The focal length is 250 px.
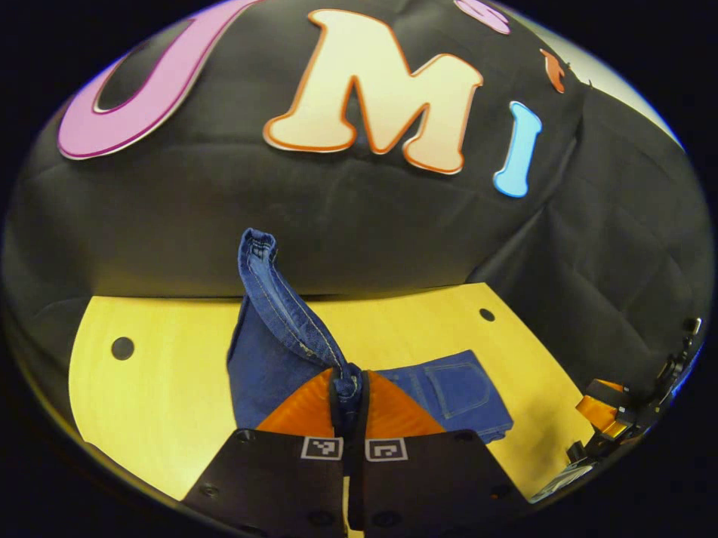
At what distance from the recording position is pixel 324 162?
0.932 ft

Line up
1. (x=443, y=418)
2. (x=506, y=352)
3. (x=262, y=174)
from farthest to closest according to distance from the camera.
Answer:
(x=506, y=352) → (x=443, y=418) → (x=262, y=174)

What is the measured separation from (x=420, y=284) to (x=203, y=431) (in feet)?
1.929

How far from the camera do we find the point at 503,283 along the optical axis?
0.801m

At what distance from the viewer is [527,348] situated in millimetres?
544

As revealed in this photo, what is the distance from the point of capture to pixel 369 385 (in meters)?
0.117

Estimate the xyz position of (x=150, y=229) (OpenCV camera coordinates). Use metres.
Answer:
(-0.304, -0.069, 0.252)

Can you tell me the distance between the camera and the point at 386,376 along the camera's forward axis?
0.373m

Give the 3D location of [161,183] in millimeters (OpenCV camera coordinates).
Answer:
(-250, -125, 213)

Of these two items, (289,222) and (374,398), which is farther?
(289,222)

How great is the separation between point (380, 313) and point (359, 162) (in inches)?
14.01

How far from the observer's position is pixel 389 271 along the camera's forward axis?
1.665 ft

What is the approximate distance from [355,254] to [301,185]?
180 mm

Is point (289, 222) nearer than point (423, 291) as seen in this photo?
Yes

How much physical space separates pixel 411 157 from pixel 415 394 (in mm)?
432

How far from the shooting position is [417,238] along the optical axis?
46.7cm

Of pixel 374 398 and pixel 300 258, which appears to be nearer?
pixel 374 398

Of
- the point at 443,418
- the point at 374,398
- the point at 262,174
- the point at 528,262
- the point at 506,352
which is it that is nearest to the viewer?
the point at 374,398

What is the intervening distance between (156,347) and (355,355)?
0.369 meters

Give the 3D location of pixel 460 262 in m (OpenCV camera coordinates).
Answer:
(0.279, -0.020, 0.621)

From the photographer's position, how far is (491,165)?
0.401 m

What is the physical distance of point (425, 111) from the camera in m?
0.270

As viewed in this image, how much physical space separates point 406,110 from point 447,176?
0.527 feet
